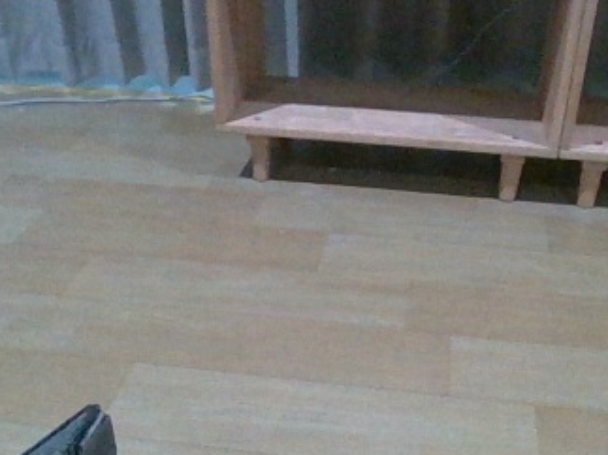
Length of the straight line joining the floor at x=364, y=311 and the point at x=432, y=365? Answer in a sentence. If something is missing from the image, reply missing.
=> A string stretched from the floor at x=364, y=311 to the point at x=432, y=365 would measure 13.9 centimetres.
